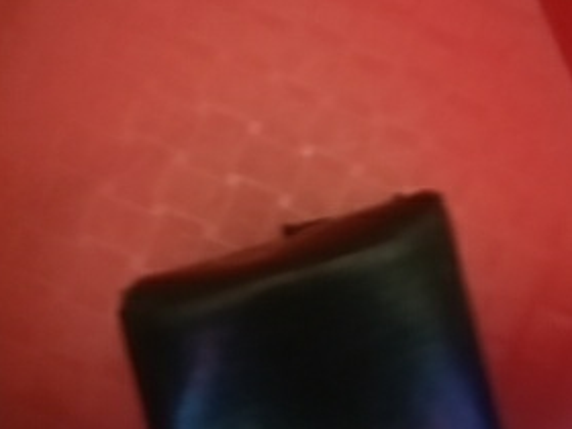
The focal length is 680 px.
Input: Order the spot at (276, 276) and the spot at (125, 103) by distance to the camera: which is closest?
Output: the spot at (276, 276)
Input: Please compare the spot at (378, 352) and the spot at (242, 168) and say which is nearer to the camera.
Output: the spot at (378, 352)
Input: What distance is the spot at (389, 101) from the camera at? (in centimeters)
Output: ~10.9 cm
Input: Is the spot at (254, 334) more distant from the camera than 3.7 cm?
Output: yes
Input: Work out how far the spot at (389, 101) is from the spot at (378, 352). (in centimeters)
Output: ~4.7 cm
Input: Camera distance of the spot at (436, 172)? (in centimeters)
Output: ~10.8 cm
Input: Give me the direct distance from the spot at (436, 172) to the spot at (254, 334). (in centimeters)
Output: ~4.5 cm
